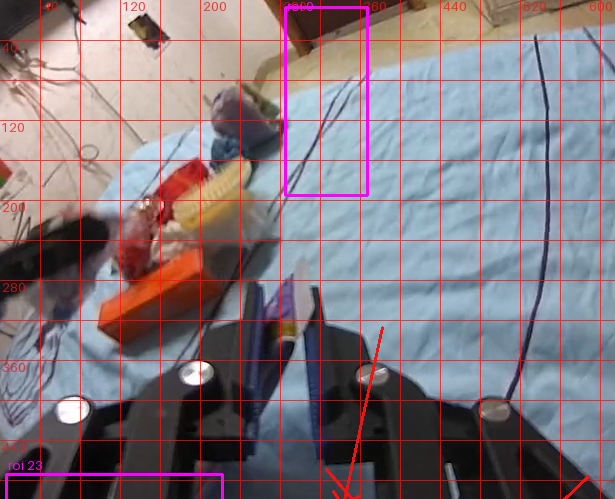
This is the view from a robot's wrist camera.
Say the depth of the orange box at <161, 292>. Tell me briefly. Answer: It's about 227 millimetres away.
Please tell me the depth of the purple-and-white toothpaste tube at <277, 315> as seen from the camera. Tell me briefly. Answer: Its depth is about 112 millimetres.
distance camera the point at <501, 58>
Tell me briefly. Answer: 235 millimetres.
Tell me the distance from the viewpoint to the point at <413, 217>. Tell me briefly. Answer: Its depth is about 201 millimetres.
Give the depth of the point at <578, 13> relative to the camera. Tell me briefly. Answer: Around 1324 millimetres.
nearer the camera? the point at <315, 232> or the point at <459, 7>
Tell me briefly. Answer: Closer: the point at <315, 232>
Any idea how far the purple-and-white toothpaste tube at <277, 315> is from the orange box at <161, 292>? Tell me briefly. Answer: About 139 millimetres, straight-line.
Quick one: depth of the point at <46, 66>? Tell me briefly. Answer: 1066 millimetres from the camera.
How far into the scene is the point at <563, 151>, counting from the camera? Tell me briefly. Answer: 171 millimetres, roughly.
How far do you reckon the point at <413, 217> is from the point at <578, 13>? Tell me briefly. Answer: That's roughly 2013 millimetres.
